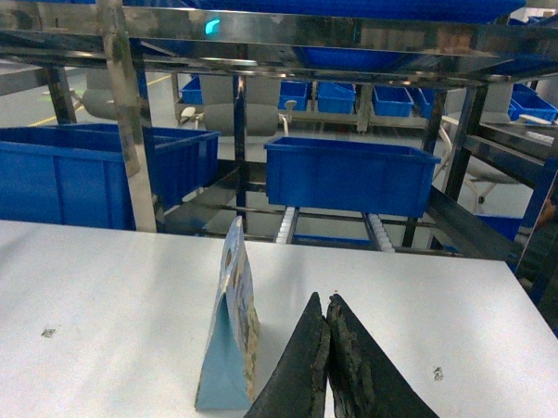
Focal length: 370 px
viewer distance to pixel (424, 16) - 48cm
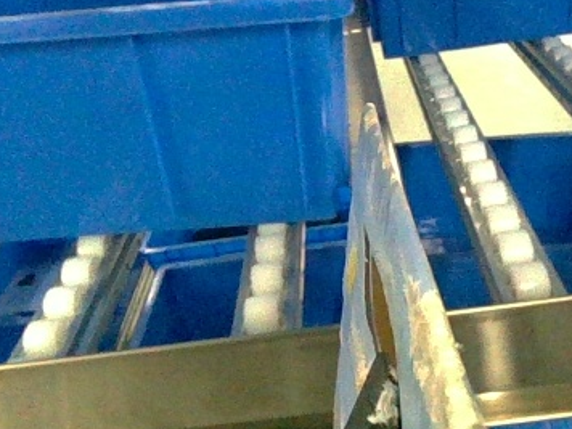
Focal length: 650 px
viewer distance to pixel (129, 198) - 50cm
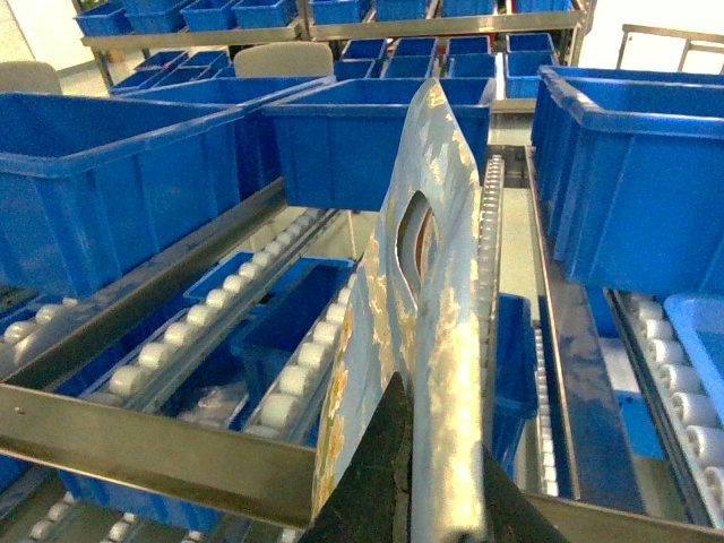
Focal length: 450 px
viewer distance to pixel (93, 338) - 46cm
